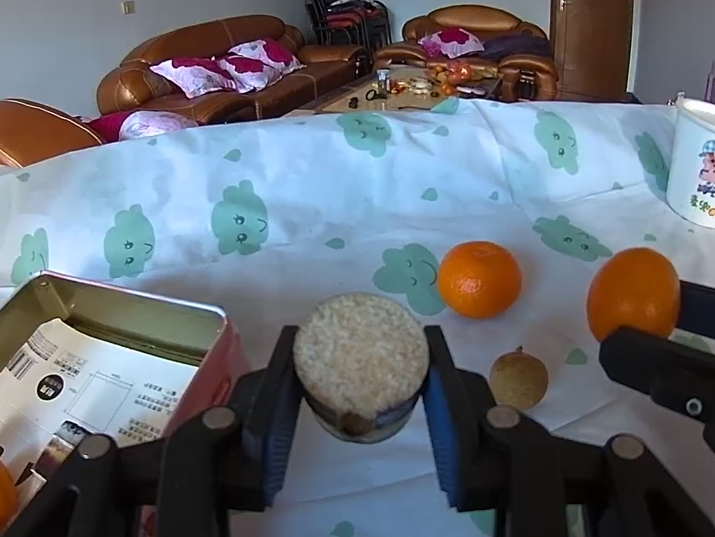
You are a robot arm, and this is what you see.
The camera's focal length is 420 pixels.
Input: What does the small round cake @ (359, 350) measure across? Roughly is fine. Reply in plain English.
Output: My estimate is 3 centimetres.
Input: Can you tell me which is farther away, the white cartoon mug or the small round cake @ (359, 350)? Reply in plain English.
Output: The white cartoon mug.
